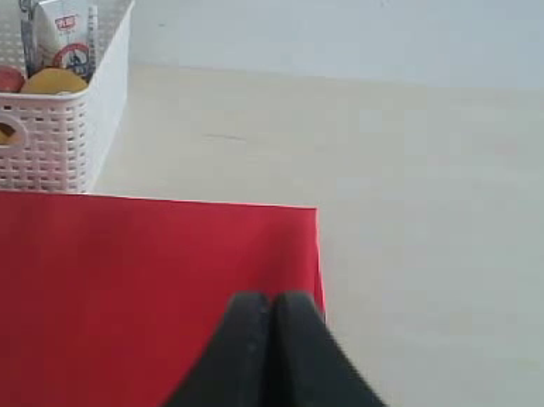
Could you estimate how far the bare table seen at (523, 248) is from the camera?
480 mm.
Could you estimate how far the spot at pixel (372, 11) is from the camera?
646 mm.
Could you estimate how far the spot at pixel (188, 389) is from the camera?
86 mm.
Could you estimate how far the spot at pixel (454, 292) is from the camera?
438 mm.
Could you estimate how far the spot at pixel (283, 49) is from the camera?
677 mm.
Could you estimate how far the spot at pixel (326, 57) is from the camera?
679 mm.
What is the distance between the camera and the spot at pixel (524, 283)?
450 mm.
Checking: how far is the spot at pixel (539, 142) from my camera right now?
605 mm.
